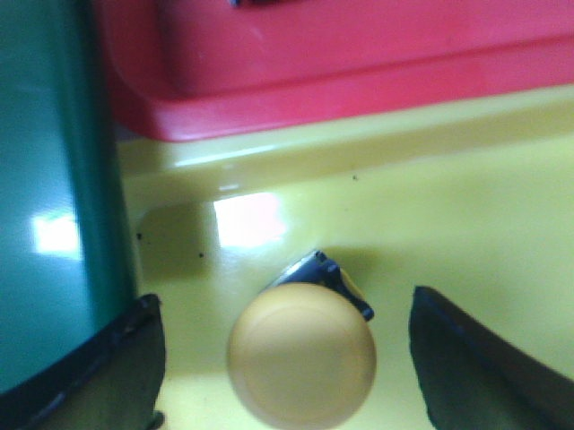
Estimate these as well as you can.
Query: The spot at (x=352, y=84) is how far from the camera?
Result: roughly 157 mm
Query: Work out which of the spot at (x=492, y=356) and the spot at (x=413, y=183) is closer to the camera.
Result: the spot at (x=492, y=356)
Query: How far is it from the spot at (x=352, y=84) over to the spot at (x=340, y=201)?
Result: roughly 51 mm
